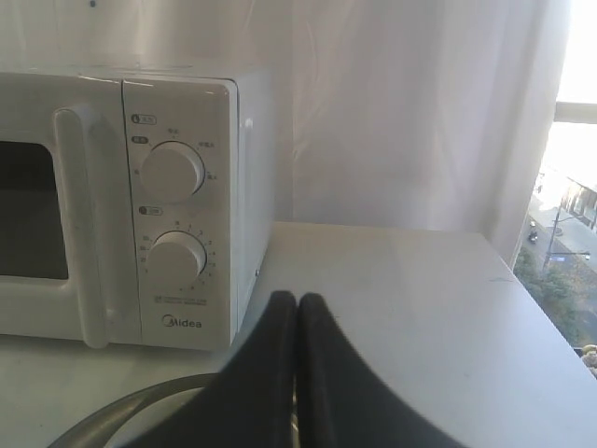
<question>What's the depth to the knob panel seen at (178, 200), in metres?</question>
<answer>0.319 m.</answer>
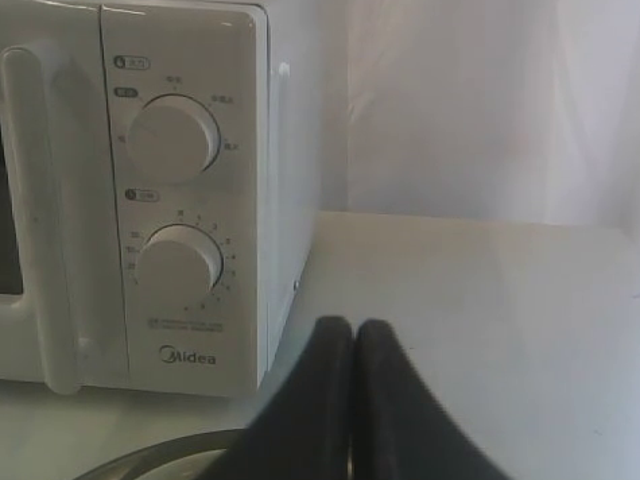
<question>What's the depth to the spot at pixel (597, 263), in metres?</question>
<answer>0.564 m.</answer>
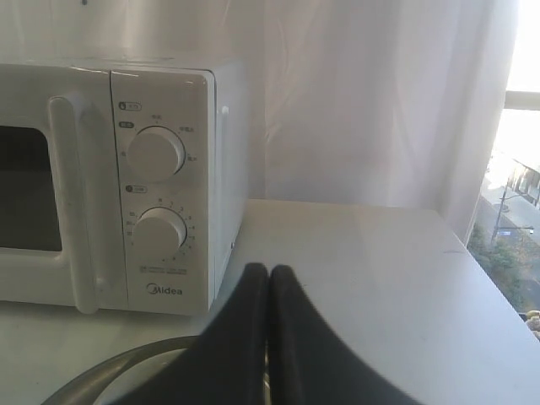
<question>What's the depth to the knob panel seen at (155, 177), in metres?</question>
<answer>0.318 m.</answer>
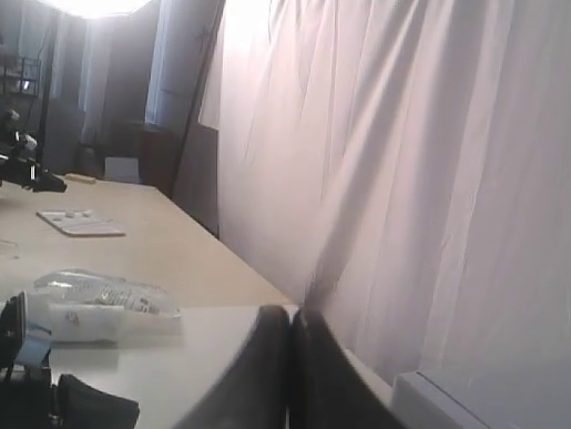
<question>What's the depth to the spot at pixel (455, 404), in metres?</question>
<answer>0.517 m.</answer>
